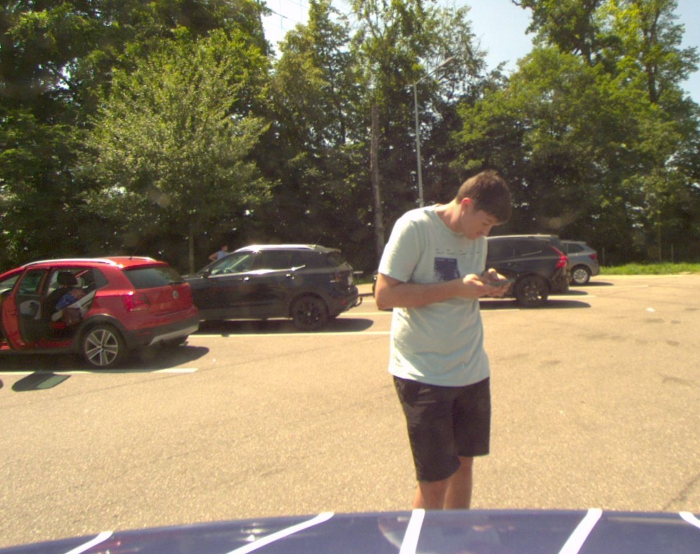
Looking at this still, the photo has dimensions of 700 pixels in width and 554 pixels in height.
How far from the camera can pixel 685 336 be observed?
7928 millimetres

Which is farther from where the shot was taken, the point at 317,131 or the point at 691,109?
the point at 691,109

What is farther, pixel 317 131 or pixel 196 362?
pixel 317 131

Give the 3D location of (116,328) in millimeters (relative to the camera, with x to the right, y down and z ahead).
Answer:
(-2936, 649, 7308)

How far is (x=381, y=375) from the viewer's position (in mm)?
2069

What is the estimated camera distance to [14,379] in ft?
26.0

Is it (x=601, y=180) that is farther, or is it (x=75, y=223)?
(x=601, y=180)

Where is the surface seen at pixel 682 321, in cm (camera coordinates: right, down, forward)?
(653, 87, 942)

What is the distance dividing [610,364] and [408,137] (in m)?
23.1

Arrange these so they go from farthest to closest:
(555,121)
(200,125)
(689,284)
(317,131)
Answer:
1. (555,121)
2. (317,131)
3. (200,125)
4. (689,284)

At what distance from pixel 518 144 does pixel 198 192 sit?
2055 cm

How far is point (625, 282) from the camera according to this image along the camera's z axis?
17.6 m

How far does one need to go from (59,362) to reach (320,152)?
18.9 m

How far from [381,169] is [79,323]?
21.7 m

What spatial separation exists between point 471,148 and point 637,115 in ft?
34.8

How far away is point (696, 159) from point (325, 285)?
33.6 meters

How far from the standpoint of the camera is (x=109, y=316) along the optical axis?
7.29m

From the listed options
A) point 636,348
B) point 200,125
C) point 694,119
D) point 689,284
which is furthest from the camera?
point 694,119

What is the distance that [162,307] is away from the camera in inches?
307

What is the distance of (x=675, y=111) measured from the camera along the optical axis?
30681 mm

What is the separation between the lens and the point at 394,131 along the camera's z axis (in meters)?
28.8

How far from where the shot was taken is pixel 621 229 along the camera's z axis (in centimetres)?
2978

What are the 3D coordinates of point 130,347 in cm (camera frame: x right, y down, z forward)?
(-276, 89, 729)
